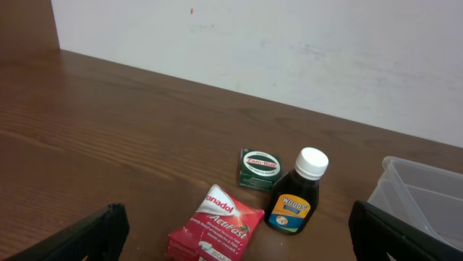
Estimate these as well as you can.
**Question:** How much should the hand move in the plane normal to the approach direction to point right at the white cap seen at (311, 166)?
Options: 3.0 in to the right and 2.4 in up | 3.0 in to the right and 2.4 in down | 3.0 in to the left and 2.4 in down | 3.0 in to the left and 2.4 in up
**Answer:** 3.0 in to the right and 2.4 in down

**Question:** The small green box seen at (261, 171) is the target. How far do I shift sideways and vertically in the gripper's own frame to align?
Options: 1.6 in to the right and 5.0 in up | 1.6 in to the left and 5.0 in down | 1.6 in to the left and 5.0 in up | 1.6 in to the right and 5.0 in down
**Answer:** 1.6 in to the right and 5.0 in down

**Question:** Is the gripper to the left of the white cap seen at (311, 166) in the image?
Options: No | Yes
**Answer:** Yes

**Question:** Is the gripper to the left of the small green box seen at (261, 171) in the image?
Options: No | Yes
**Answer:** Yes

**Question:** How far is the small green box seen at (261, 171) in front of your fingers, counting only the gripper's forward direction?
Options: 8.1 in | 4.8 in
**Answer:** 8.1 in

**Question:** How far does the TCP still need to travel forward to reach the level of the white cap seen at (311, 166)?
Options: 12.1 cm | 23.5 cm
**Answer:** 12.1 cm

